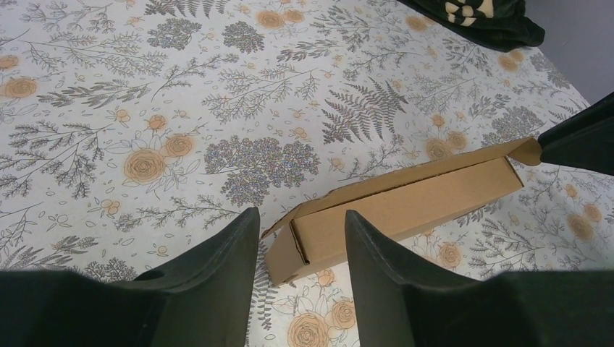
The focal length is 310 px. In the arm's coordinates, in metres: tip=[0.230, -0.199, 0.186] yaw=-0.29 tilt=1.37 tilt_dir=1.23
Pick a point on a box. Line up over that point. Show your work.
Box: pixel (414, 198)
Going straight down, the gripper lands at: (286, 246)
Offset right in the picture ≈ 0.090 m
Offset up in the picture ≈ 0.037 m
Picture right, in the arm's axes = (cos(yaw), sin(yaw)) = (cos(-0.29), sin(-0.29)) = (0.958, -0.286)
Picture up, in the arm's axes = (-sin(yaw), cos(yaw)) = (0.286, 0.958)
Move = offset right × picture right + offset up × picture up = 0.090 × (0.958, -0.286) + 0.037 × (0.286, 0.958) = (0.097, 0.010) m
Goal = tip + move = (0.230, -0.199) + (0.097, 0.010) = (0.327, -0.189) m
Distance to move = √(0.097² + 0.010²) = 0.098 m
Lined up before the move (within 0.02 m)? 0.098 ≥ 0.02, so no
